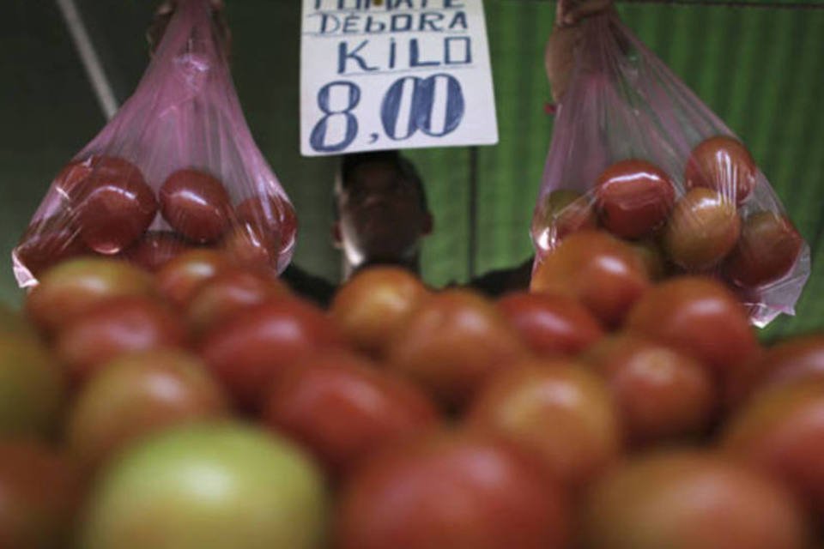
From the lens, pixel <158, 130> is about ninety-eight centimetres away.
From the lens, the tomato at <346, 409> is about fifty-six centimetres away.
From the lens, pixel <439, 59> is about ninety-seven centimetres away.
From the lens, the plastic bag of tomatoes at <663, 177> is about ninety-four centimetres away.
